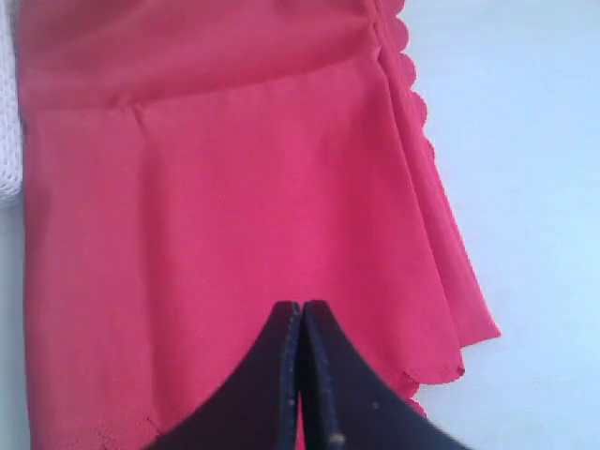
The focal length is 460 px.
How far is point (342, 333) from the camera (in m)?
0.10
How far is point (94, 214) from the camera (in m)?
0.34
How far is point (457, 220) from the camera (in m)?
0.35
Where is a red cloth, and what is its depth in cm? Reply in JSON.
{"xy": [235, 187], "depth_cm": 34.8}
